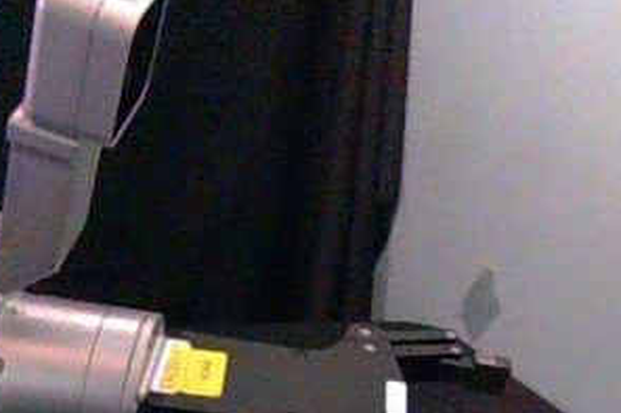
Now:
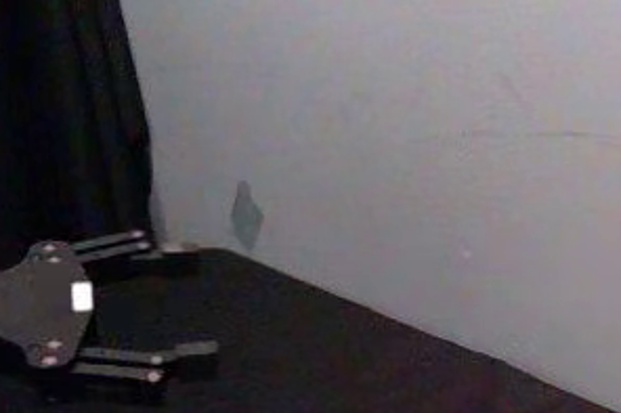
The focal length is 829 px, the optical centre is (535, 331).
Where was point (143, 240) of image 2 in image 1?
[455, 343]
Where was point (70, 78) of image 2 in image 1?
[343, 133]
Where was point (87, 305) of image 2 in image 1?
[400, 410]
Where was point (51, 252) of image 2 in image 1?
[367, 338]
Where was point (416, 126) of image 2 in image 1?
out of view
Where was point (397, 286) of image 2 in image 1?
out of view
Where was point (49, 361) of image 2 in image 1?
out of view
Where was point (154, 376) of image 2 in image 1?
out of view
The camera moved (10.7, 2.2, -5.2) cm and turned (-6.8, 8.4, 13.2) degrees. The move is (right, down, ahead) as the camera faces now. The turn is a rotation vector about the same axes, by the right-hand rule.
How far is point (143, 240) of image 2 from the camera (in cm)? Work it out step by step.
Same point in image 1: (455, 343)
Lens distortion: small
Without the rotation = (455, 343) rotated by (6.8, -8.4, -13.2) degrees = (324, 277)
Disparity in x = 324 - 143 = 181 px
Pixels from centre = 324 - 535 = -211 px
Depth = (focal length * move right - pixels from centre * move ahead) / disparity = (829 * 10.7 - (-211) * (-5.2)) / 181 = (8870.3 - 1097.2) / 181 = 7773.1 / 181 = 42.9 cm
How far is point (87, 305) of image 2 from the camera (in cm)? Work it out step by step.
Same point in image 1: (400, 410)
Lens distortion: small
Without the rotation = (400, 410) rotated by (6.8, -8.4, -13.2) degrees = (285, 357)
Disparity in x = 285 - 87 = 198 px
Pixels from centre = 285 - 535 = -250 px
Depth = (focal length * move right - pixels from centre * move ahead) / disparity = (829 * 10.7 - (-250) * (-5.2)) / 198 = (8870.3 - 1300) / 198 = 7570.3 / 198 = 38.2 cm
